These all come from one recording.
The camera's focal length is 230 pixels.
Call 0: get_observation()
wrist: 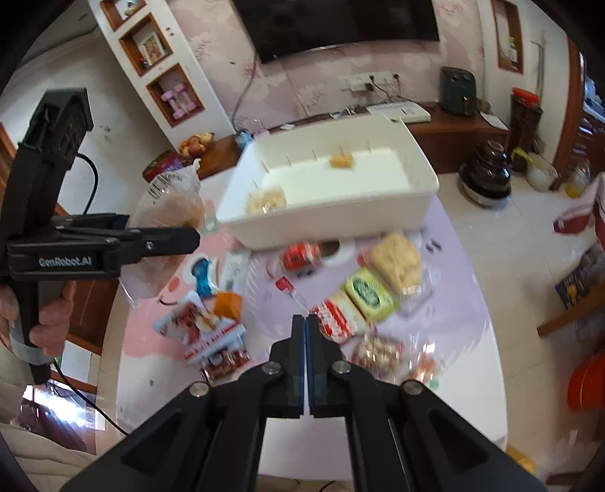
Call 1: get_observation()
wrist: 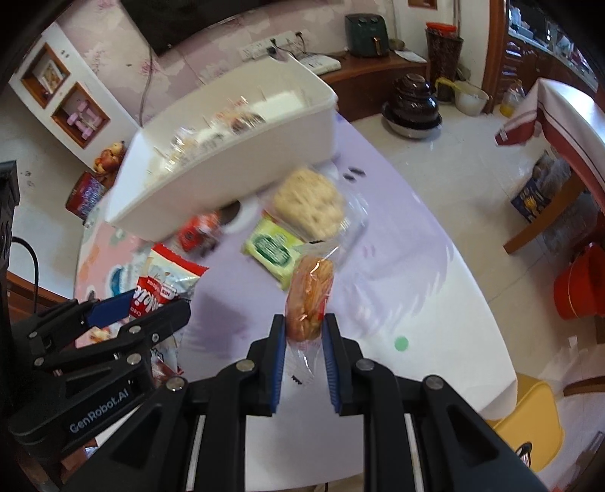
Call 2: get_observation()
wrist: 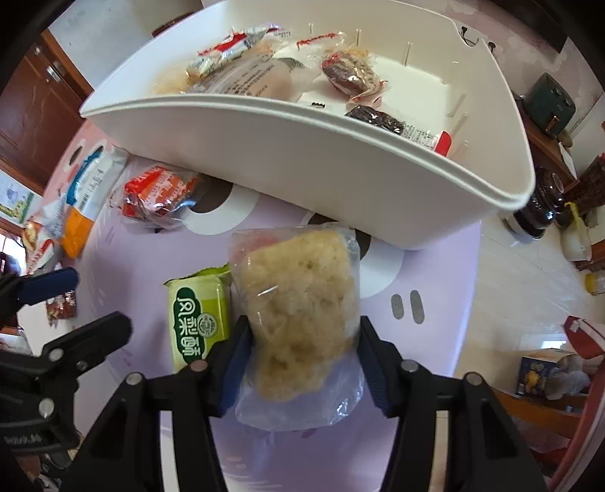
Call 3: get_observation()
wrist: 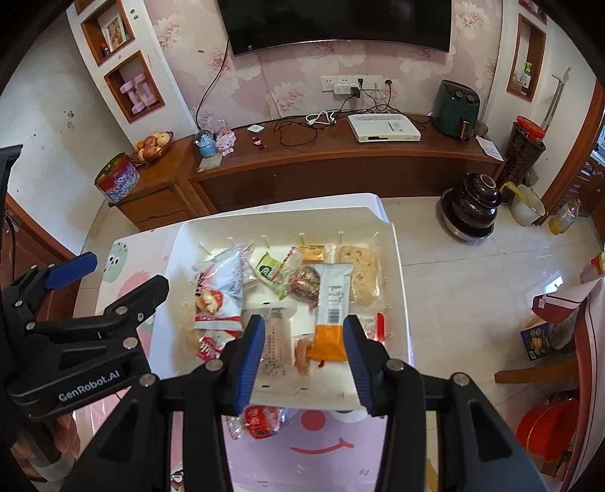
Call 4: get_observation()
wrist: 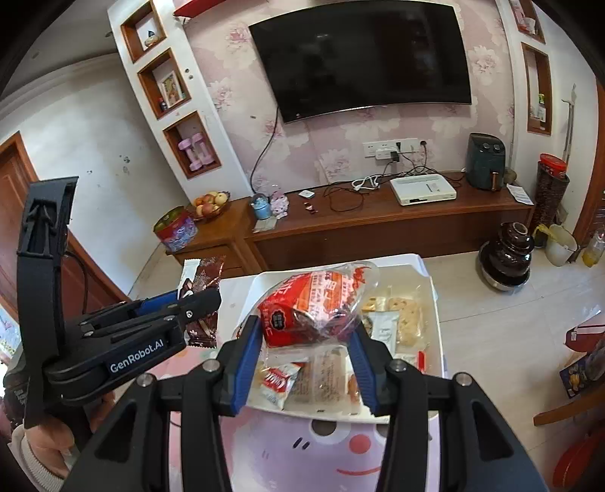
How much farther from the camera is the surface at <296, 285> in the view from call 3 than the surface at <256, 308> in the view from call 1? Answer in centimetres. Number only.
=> 10.1
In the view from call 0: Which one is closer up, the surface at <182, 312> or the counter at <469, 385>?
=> counter at <469, 385>
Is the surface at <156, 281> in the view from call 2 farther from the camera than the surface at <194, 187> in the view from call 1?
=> no
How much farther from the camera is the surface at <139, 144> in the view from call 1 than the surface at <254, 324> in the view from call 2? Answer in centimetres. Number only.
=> 20.5
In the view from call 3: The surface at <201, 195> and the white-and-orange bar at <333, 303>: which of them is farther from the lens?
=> surface at <201, 195>
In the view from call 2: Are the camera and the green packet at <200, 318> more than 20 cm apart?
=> no
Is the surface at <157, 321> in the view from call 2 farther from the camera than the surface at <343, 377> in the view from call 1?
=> yes
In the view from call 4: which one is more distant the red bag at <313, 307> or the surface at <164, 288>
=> surface at <164, 288>
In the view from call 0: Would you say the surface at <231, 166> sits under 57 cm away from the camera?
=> no
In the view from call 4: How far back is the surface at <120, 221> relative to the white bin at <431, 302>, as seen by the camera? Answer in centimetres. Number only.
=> 144.5
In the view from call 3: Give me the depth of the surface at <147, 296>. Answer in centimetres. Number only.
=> 11.3
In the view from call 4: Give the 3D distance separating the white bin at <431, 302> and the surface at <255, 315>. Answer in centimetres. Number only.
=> 28.4
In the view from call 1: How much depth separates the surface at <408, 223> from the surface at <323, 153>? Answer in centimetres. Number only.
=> 3.1
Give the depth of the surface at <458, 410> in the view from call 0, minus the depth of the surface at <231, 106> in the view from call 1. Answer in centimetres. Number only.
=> -16.9
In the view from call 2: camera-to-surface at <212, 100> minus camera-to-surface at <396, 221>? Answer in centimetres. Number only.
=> -3.1
